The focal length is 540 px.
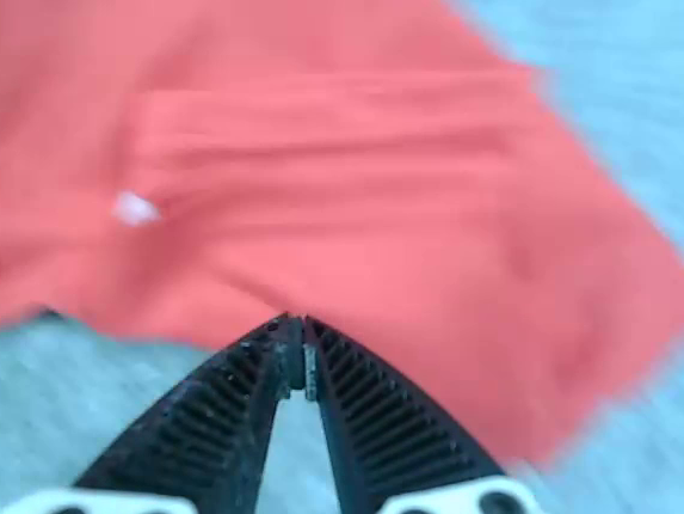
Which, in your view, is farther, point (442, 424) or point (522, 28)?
point (522, 28)

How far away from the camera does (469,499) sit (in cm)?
7.9

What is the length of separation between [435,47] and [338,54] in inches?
1.17

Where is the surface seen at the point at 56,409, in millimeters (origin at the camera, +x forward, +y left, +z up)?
(160, 84, -45)

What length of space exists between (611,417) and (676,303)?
0.166ft

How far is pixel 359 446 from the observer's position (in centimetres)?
9.3

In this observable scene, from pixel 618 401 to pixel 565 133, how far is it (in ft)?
0.352

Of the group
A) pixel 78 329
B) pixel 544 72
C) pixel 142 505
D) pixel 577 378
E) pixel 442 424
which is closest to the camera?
pixel 142 505

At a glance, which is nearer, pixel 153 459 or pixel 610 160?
pixel 153 459

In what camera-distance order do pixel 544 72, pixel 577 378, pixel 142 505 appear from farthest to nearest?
1. pixel 577 378
2. pixel 544 72
3. pixel 142 505

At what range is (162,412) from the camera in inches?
3.70

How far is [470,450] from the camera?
0.090 m

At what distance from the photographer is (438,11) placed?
16.5 cm

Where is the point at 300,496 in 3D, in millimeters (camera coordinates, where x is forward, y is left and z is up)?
(188, 14, -83)

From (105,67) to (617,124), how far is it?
0.540ft

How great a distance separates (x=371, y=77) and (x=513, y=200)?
0.062 metres

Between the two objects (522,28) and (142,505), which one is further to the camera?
(522,28)

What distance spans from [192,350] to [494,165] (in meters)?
0.111

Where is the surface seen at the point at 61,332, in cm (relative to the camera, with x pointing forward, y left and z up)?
(15.3, 7.9, -2.1)

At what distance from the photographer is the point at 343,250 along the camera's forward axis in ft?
0.541

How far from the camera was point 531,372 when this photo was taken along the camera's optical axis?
7.83 inches

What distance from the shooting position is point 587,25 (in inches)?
6.98

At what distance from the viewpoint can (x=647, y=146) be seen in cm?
19.1
